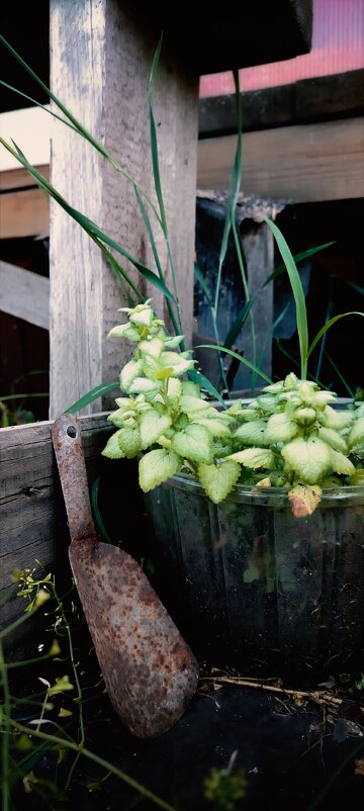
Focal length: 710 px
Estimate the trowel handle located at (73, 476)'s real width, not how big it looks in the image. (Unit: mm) 25
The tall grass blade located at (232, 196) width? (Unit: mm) 7
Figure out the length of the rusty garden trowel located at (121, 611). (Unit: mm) 284
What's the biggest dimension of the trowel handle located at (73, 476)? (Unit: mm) 119
